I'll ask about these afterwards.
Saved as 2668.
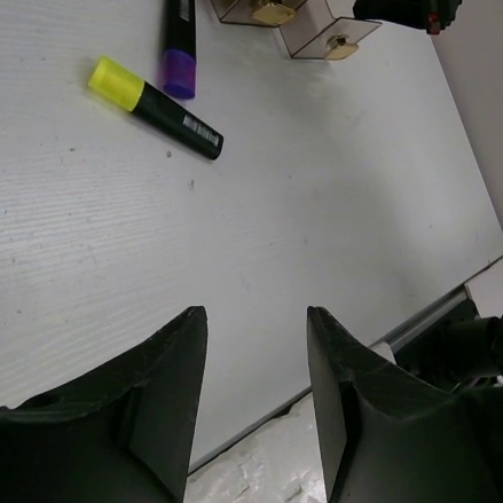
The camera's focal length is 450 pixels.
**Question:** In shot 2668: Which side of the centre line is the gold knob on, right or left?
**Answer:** right

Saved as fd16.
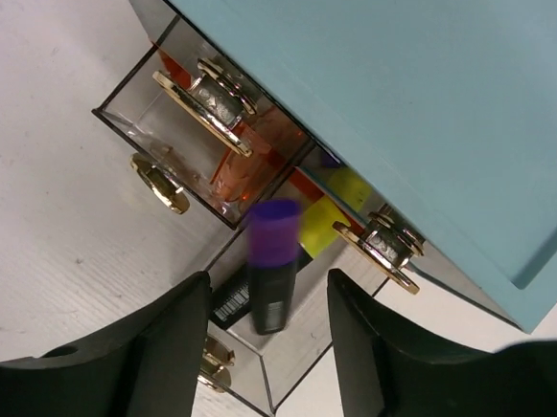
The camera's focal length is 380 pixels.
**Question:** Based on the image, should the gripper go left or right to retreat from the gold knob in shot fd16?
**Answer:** right

